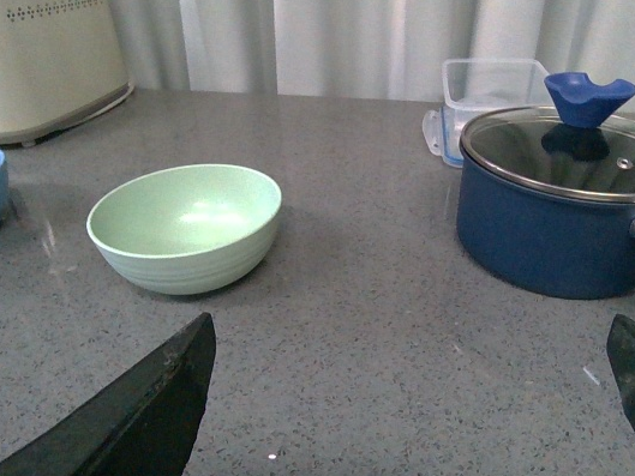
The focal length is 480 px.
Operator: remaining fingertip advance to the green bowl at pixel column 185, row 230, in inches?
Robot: 10.6 in.
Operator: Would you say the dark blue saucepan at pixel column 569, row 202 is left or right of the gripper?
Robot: Right.
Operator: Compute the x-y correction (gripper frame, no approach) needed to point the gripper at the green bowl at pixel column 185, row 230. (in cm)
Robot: Left: 15.9 cm, down: 14.1 cm.
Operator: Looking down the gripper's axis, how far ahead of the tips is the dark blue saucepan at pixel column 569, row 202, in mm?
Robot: 193 mm.
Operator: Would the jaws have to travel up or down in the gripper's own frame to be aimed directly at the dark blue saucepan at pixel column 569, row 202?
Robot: Down.
